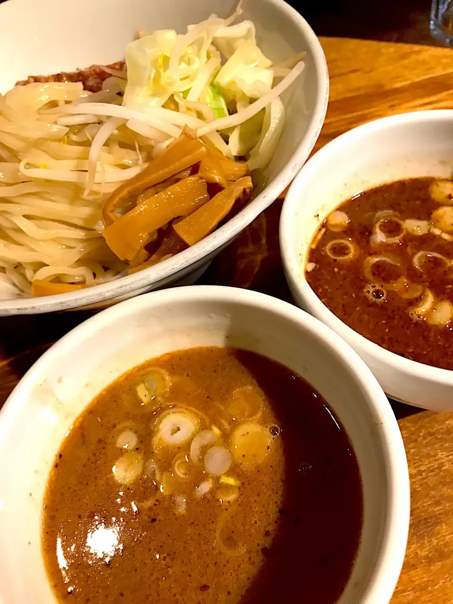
> What's the distance from my viewpoint to the shredded cabbage @ (268, 135)? Write numbers in words.
forty-four centimetres
